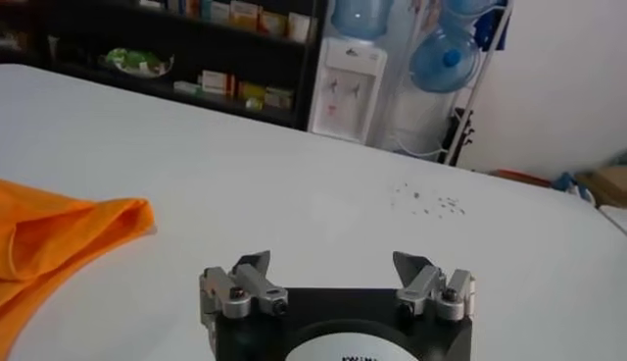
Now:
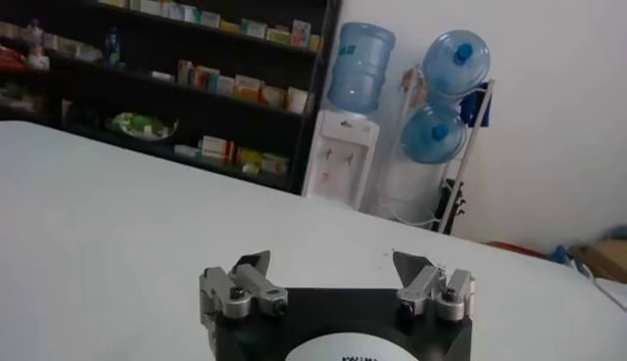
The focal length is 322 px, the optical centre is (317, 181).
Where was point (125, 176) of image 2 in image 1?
[131, 120]
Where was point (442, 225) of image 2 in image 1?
[449, 155]
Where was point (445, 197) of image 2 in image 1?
[453, 127]
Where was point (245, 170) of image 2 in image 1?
[248, 105]
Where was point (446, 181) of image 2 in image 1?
[455, 111]
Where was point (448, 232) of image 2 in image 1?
[454, 162]
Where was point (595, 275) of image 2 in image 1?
[597, 200]
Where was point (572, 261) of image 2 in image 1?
[576, 187]
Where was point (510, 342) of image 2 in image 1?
[512, 269]
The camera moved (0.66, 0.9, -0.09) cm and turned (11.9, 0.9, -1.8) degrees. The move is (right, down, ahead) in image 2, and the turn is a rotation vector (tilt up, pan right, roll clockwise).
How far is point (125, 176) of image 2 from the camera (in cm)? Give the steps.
In image 1: (131, 120)
Lens distortion: small
Corrected for the turn = (131, 120) rotated by (-11.9, -0.9, 1.8) degrees = (129, 182)
Disparity in y = 182 - 176 = 6 px, too small to triangulate
Estimated depth ≈ 56.1 cm
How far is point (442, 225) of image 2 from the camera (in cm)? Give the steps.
In image 1: (449, 155)
Lens distortion: small
Corrected for the turn = (449, 155) rotated by (-11.9, -0.9, 1.8) degrees = (444, 226)
Disparity in x = 444 - 442 = 2 px, too small to triangulate
Estimated depth ≈ 160.7 cm
